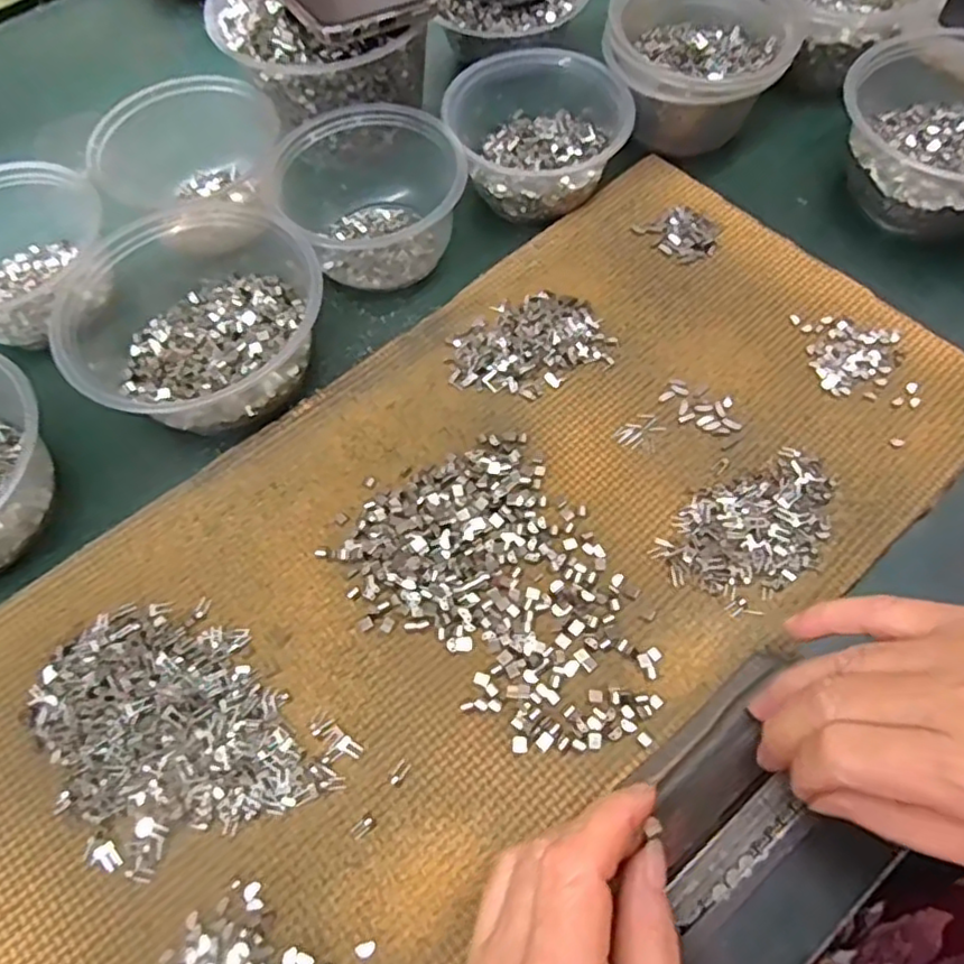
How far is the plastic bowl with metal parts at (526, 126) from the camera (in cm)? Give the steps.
Edges: (440, 116), (635, 116)
Actual span ≈ 12.5 cm
Span in pixels = 635 − 440 = 195 px
Focal length ≈ 700 px
Distance = focal length × actual span ÷ span in pixels = 700 × 12.5 ÷ 195 = 44.9 cm
